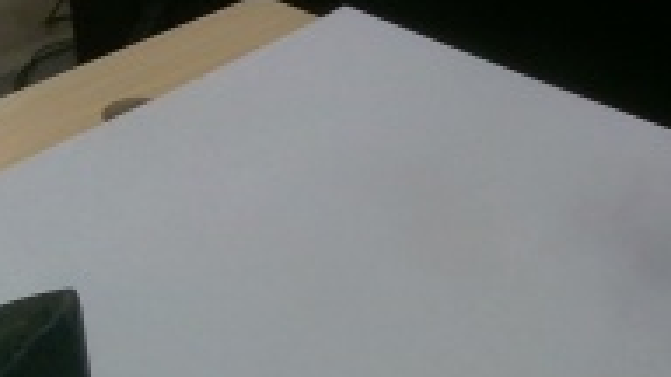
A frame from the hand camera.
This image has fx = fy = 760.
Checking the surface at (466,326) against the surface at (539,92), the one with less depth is the surface at (466,326).
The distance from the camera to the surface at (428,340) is 0.396 m.
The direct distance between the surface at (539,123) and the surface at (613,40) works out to 0.378 m.
